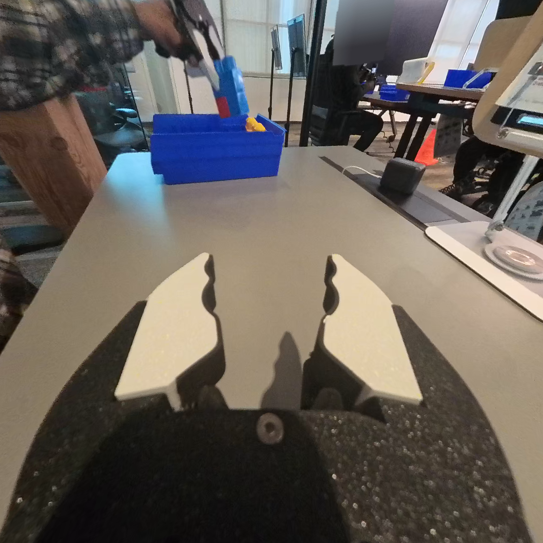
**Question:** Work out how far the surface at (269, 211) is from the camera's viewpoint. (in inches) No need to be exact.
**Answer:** ~17 in

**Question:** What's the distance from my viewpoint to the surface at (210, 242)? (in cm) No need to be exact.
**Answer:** ~36 cm

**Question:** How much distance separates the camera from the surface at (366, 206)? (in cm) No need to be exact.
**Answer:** ~48 cm

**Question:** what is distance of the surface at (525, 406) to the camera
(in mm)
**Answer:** ~199 mm

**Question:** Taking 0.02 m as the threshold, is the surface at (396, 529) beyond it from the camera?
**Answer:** yes

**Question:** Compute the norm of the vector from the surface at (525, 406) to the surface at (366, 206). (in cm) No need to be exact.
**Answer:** ~38 cm

